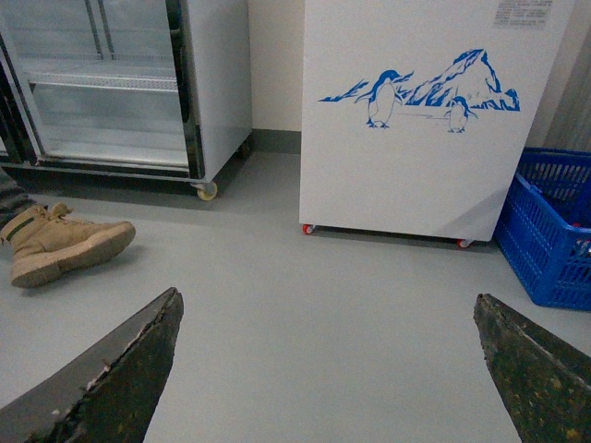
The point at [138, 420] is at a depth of 7.9 centimetres.
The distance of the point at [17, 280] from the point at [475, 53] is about 107.8 centimetres.
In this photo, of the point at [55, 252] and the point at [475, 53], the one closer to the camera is the point at [475, 53].
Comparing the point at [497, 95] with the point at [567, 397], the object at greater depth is the point at [497, 95].
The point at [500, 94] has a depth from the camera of 75.2 centimetres.
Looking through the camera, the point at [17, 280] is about 80.6 centimetres away.
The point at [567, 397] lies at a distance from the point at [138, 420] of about 8.7 centimetres.
